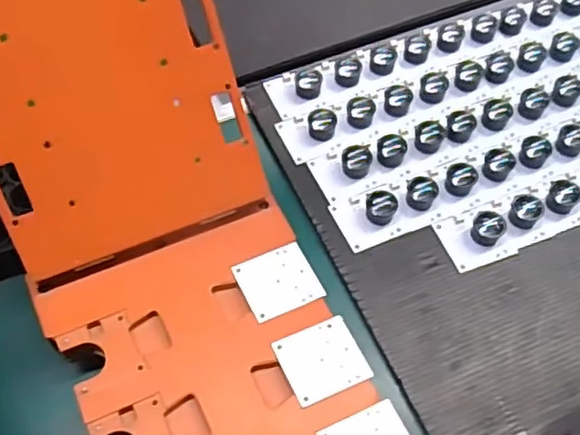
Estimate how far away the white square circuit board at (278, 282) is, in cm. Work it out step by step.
Edge pixels: (244, 297), (312, 267)
True size ≈ 4.7 cm
Apparent size = sqrt((312 - 244)^2 + (297 - 267)^2) = 74 px
Focal length ≈ 630 px
Depth = focal length * true size / apparent size = 630 * 4.7 / 74 = 40.0 cm
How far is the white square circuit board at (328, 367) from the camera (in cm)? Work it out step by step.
Edge pixels: (286, 379), (359, 347)
True size ≈ 4.8 cm
Apparent size = sqrt((359 - 286)^2 + (379 - 347)^2) = 80 px
Depth = focal length * true size / apparent size = 630 * 4.8 / 80 = 37.8 cm
